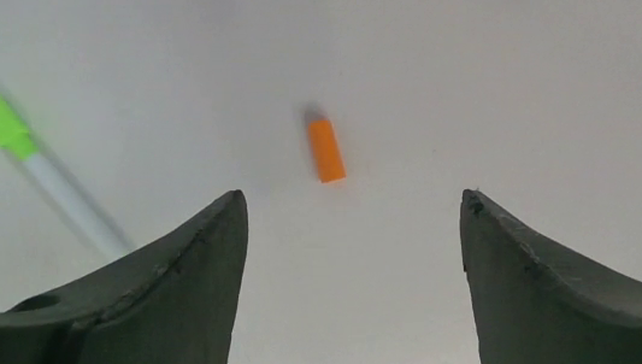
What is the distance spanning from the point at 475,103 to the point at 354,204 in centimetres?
8.4

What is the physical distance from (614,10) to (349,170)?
0.18 metres

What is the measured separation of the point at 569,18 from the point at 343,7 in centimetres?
12.8

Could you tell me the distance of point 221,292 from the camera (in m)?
0.12

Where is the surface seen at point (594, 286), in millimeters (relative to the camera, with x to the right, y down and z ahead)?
(43, 16, 80)

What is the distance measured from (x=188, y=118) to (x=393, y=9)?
0.393 ft

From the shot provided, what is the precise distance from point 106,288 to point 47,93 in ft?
0.66

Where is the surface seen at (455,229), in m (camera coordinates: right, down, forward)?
(0.069, 0.024, 0.263)

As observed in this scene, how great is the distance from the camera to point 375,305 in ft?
0.84

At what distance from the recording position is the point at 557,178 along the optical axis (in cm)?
26.8

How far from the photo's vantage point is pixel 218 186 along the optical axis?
0.26 m

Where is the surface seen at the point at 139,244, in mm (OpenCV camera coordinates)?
(-84, 28, 251)

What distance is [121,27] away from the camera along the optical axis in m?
0.26

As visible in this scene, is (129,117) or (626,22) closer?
(129,117)

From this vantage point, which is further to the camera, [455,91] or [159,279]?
[455,91]

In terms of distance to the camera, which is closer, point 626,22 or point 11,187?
point 11,187

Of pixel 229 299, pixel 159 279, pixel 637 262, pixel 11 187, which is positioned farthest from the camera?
pixel 637 262

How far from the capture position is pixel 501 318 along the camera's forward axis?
0.11 m

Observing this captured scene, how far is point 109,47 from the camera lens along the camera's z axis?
25.5 cm

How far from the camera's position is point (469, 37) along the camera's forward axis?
26.9 cm

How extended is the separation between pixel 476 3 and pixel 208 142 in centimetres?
16.0

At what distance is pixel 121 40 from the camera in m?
0.26

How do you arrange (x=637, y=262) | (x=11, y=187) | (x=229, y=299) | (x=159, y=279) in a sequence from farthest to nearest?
(x=637, y=262)
(x=11, y=187)
(x=229, y=299)
(x=159, y=279)
